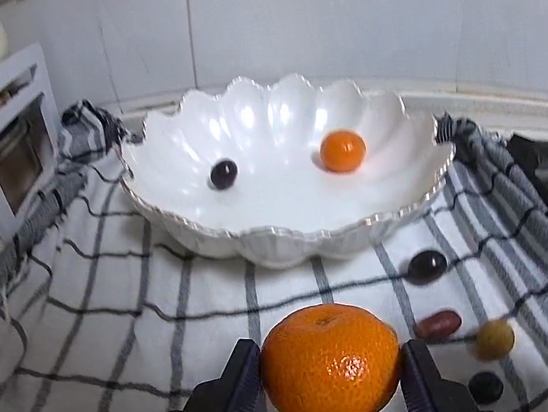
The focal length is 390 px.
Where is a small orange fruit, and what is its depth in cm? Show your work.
Position in the image: (342, 150)
Edges: (320, 147), (364, 155)
Span in the image = √((364 - 320)² + (155 - 147)²) = 45 px
Real span ≈ 4.3 cm
Distance = focal length · real span / span in the image = 390 · 4.3 / 45 = 37.3 cm
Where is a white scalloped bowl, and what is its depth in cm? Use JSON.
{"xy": [287, 212], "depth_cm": 33.4}
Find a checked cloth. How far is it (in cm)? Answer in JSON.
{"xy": [91, 328], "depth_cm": 24.1}
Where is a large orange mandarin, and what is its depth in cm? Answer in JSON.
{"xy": [328, 360], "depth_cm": 10.7}
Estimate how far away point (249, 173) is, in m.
0.38
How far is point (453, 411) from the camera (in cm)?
7.7
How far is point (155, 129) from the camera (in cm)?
33.5
